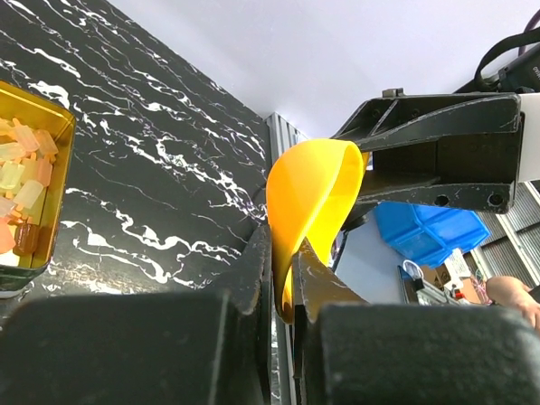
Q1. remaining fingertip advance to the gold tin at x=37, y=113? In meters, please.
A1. 0.193

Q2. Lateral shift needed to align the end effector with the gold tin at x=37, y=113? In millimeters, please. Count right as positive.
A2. -245

